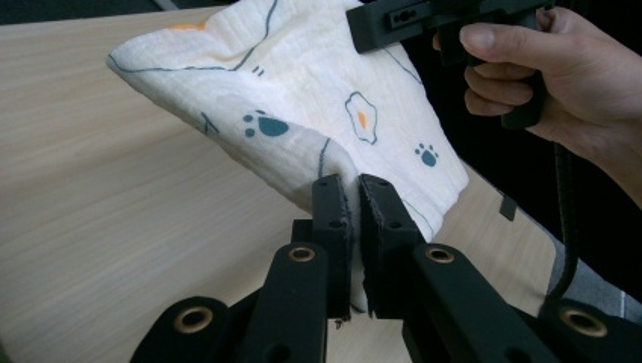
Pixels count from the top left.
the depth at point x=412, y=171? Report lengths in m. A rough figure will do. 0.18
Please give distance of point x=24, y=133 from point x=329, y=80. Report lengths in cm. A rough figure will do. 27
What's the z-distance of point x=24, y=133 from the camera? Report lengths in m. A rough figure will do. 0.27
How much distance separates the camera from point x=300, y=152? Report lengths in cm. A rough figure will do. 11
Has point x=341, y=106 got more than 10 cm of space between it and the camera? Yep
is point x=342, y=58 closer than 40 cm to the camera Yep
